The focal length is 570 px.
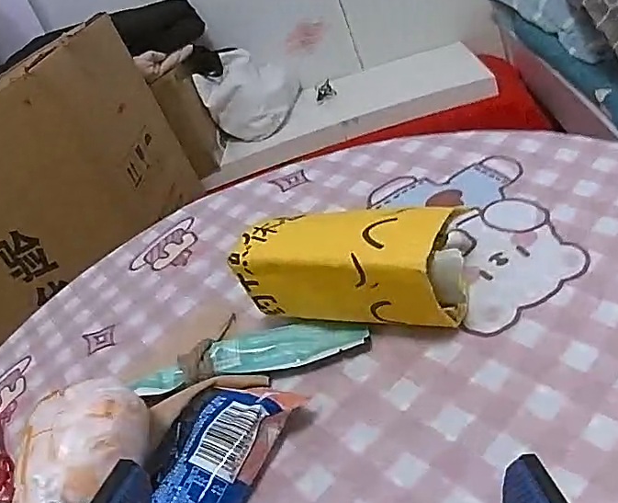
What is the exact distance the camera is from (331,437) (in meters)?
0.203

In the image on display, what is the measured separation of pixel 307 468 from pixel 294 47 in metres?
1.356

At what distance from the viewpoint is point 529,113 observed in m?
1.121

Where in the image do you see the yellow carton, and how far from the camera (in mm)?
[361, 268], 202 mm

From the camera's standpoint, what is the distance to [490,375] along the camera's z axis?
7.77 inches

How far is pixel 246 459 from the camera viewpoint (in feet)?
0.622

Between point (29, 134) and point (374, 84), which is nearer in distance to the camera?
point (29, 134)

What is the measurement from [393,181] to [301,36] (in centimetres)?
118.3

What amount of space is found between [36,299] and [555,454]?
3.232ft

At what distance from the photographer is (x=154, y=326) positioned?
303 millimetres

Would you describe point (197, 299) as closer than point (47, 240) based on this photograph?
Yes

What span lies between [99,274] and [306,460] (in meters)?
0.241

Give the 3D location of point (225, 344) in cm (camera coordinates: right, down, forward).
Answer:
(-3.7, 4.0, 24.5)

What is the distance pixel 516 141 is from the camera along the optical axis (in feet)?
1.024

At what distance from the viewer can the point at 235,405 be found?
205 millimetres

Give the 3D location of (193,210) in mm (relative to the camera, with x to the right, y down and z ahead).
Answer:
(-81, -30, 395)

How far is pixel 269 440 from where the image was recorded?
0.198 metres

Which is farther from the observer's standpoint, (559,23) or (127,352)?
(559,23)

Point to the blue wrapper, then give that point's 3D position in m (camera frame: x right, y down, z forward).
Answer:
(216, 478), at (-0.033, 0.078, 0.184)
